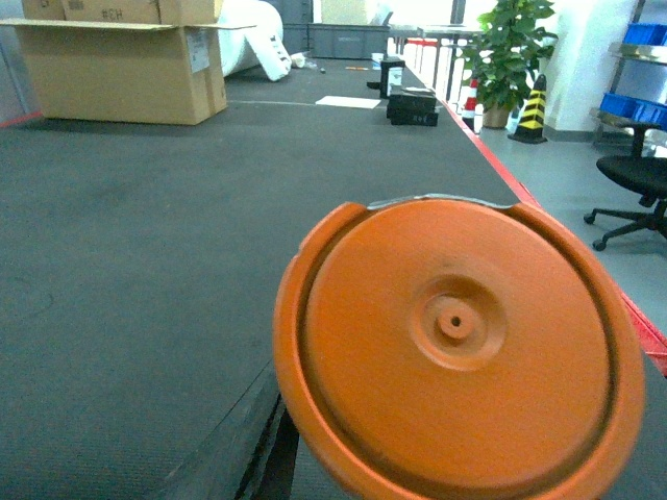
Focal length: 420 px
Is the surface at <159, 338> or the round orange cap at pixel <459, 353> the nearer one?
The round orange cap at pixel <459, 353>.
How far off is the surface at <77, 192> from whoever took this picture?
74.9 cm.
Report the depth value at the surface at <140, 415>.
34.8 cm.
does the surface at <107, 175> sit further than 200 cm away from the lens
Nope.
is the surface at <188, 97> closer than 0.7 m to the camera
Nope.
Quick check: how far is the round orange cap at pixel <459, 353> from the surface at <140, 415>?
35.6 cm.
